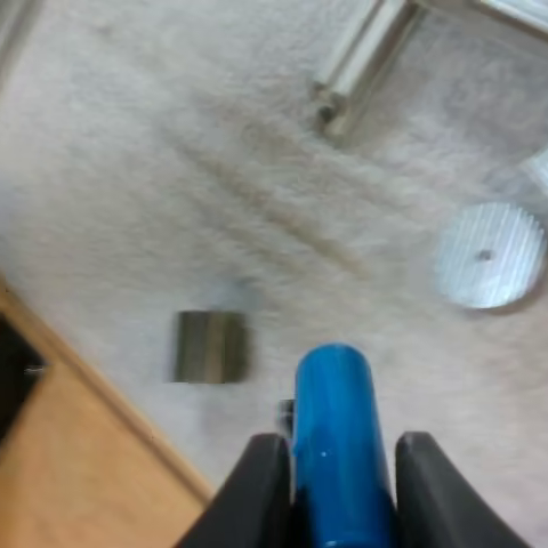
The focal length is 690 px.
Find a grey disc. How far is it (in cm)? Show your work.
Pixel: (492, 251)
Opposite edges: (437, 251), (546, 260)
Size in the image = sqrt((546 - 437)^2 + (260 - 251)^2) = 109 px
Real size: about 4.9 cm
Distance = focal length * real size / size in the image = 690 * 4.9 / 109 = 31.0 cm
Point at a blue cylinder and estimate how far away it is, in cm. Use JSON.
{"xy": [341, 484], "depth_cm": 9.7}
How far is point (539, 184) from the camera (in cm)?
32.8
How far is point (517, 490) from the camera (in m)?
0.317
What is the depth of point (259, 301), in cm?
40.7
